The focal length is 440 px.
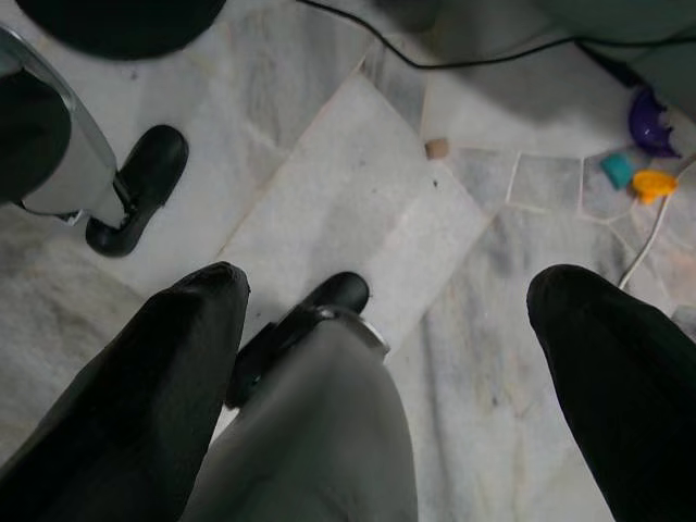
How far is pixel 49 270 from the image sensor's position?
583 mm

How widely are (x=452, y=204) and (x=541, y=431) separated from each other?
0.369m

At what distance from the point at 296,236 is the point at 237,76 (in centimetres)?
23.1

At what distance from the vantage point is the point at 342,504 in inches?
4.21

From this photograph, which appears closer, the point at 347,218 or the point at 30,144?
the point at 30,144

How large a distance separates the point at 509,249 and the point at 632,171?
0.216 m

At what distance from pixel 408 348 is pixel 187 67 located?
0.495 m

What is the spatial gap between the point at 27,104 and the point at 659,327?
30.2cm

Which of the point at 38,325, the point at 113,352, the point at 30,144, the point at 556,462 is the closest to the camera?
the point at 113,352

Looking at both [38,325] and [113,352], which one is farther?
[38,325]

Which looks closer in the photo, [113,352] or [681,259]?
[113,352]

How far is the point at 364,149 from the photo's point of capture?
0.619 metres

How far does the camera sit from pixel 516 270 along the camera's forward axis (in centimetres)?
65.0

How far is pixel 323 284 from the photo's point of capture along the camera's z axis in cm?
62.1

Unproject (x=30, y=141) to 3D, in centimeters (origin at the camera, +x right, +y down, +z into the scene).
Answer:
(-18.1, -6.5, 25.1)

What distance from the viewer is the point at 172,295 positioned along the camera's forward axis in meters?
0.078

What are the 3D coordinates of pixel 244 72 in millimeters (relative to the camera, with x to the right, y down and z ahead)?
(-140, -250, 599)

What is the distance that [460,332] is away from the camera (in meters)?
0.646

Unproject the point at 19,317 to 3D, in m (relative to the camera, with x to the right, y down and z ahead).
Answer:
(-0.436, 0.082, 0.583)

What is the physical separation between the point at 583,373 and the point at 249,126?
58.7cm

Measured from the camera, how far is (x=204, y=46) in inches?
23.27

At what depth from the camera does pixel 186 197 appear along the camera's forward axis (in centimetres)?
59.8

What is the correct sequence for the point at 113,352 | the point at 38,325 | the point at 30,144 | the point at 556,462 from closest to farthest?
1. the point at 113,352
2. the point at 30,144
3. the point at 38,325
4. the point at 556,462
